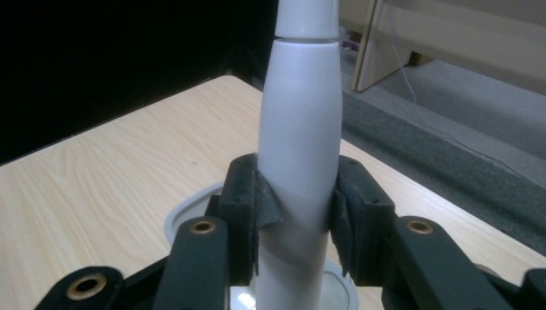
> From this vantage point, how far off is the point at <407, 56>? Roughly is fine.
2038 mm
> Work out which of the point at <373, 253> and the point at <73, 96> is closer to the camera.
the point at <373, 253>
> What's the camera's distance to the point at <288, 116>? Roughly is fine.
84 mm
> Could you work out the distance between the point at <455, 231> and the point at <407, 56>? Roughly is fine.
1954 mm
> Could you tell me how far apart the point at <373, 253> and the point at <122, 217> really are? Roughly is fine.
366 mm
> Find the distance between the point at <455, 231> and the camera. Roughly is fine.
367 mm
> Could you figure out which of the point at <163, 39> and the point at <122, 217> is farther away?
the point at <163, 39>
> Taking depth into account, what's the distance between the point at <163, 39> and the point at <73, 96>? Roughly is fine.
375 mm
